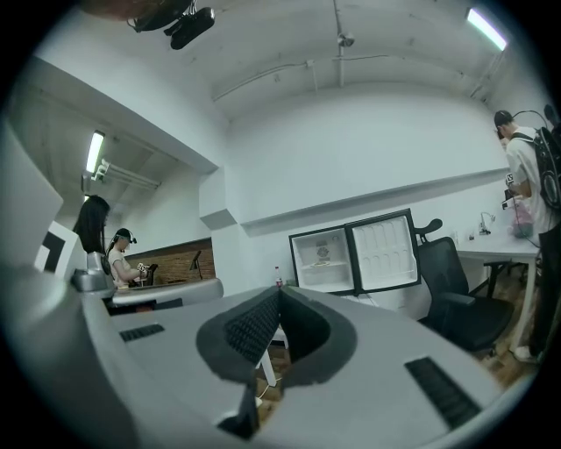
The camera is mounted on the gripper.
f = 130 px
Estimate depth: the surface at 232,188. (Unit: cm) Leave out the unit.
133.7

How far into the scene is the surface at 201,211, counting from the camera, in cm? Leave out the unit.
129.7

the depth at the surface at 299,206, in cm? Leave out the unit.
116.9

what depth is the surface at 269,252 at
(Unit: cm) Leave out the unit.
134.1

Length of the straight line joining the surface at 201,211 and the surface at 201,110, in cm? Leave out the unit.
114.8

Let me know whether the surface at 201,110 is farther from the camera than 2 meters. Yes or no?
No.

